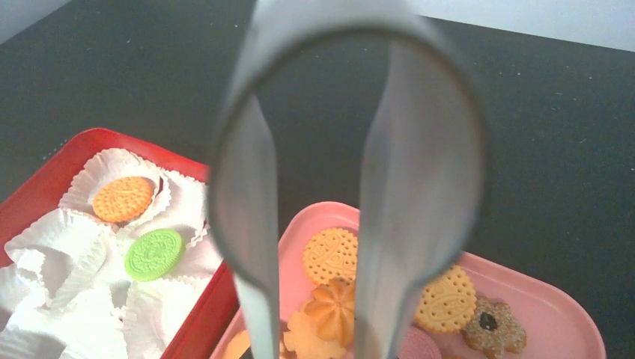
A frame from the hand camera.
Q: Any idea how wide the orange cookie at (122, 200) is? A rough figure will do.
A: Roughly 0.05m.
